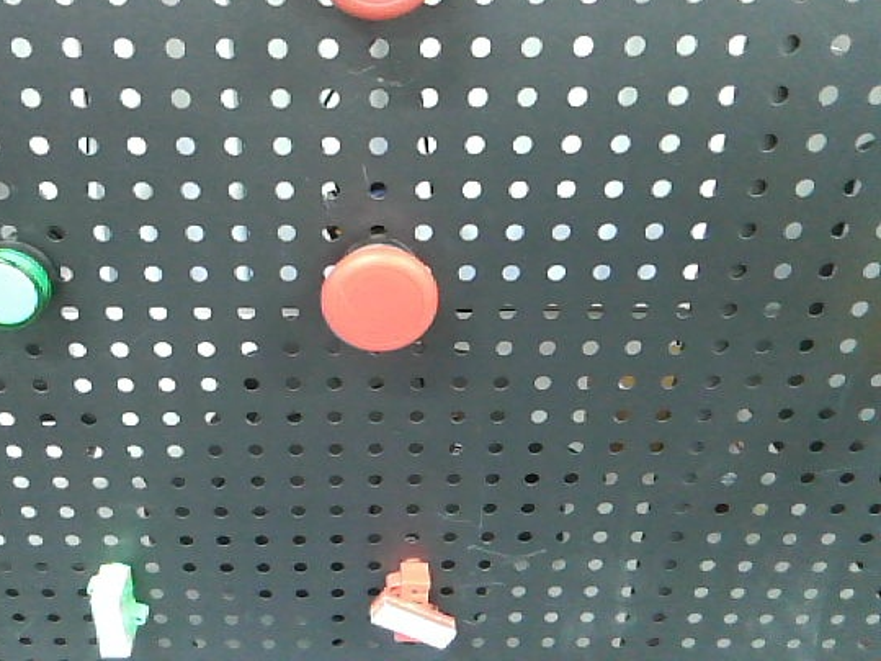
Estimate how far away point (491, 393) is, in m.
0.31
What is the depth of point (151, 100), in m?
0.26
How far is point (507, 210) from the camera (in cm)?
27.2
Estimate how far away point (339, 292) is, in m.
0.26
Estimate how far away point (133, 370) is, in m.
0.30
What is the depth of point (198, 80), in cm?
25.4
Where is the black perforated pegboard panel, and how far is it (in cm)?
(152, 87), 25.5 cm
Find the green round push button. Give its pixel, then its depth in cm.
(5, 287), 27.3 cm
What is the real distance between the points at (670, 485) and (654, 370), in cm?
5.8
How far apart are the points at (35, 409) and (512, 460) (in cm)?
18.9
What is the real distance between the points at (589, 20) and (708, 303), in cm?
11.4
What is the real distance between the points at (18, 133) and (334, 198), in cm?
10.5
